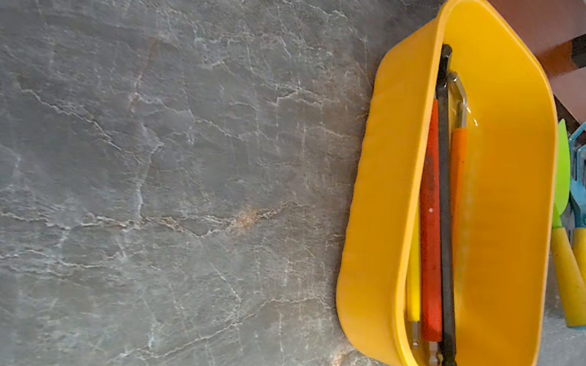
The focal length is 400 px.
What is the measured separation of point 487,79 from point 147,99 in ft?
0.892

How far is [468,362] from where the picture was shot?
303 mm

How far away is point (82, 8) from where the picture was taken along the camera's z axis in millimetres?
202

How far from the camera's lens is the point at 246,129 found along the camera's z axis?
247 millimetres

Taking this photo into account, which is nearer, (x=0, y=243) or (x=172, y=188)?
(x=0, y=243)

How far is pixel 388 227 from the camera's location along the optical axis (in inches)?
9.17

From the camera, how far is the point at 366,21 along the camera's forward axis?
323mm

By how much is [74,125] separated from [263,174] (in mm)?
105

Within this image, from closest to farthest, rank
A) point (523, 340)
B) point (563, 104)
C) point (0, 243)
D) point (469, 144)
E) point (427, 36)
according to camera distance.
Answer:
point (0, 243) < point (427, 36) < point (523, 340) < point (469, 144) < point (563, 104)

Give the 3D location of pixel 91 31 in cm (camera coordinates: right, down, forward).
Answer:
(-9.8, -6.7, 20.3)

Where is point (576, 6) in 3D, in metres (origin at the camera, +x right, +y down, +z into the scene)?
(0.335, -0.191, 0.530)

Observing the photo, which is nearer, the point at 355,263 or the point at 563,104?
the point at 355,263

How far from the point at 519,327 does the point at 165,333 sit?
0.255 meters

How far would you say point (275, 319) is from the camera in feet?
0.782

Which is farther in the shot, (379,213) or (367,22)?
(367,22)

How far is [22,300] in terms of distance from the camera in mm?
166

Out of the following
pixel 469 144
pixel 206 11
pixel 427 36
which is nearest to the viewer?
pixel 206 11

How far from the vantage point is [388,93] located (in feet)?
0.942

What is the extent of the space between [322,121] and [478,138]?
17.3cm

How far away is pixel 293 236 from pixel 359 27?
0.158 metres

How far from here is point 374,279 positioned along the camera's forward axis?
0.228 m

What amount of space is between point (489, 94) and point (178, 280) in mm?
295

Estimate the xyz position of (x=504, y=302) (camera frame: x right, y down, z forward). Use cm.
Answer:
(16.3, 8.8, 31.1)
